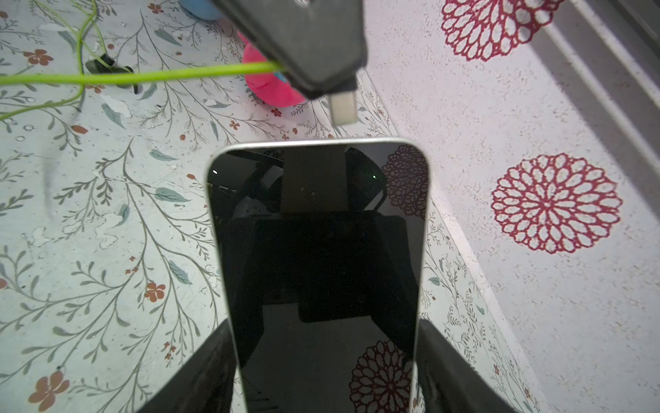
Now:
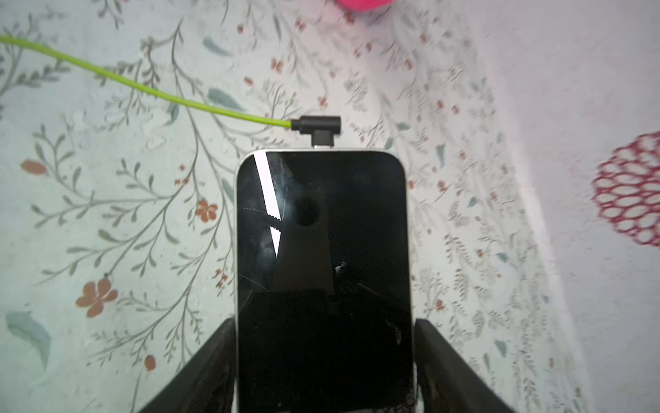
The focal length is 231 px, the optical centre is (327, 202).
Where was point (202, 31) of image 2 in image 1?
[149, 145]
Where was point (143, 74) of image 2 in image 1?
[97, 188]
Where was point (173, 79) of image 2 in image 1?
[124, 187]
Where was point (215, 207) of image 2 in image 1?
[162, 286]
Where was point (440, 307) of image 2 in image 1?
hidden
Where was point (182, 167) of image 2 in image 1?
[132, 258]
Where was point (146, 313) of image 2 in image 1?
[97, 397]
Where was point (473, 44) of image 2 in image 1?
[386, 110]
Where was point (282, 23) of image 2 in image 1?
[219, 126]
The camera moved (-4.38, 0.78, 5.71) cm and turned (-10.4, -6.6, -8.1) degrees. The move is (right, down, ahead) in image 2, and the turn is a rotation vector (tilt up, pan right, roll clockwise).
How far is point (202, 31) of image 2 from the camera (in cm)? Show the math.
Same point in image 1: (149, 145)
Lens distortion: small, but non-square pixels can throw off triangulation
Depth by eye: about 19.8 cm
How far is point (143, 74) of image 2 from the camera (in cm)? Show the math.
Same point in image 1: (97, 188)
Lens distortion: small, but non-square pixels can throw off triangulation
Depth by eye: about 17.0 cm
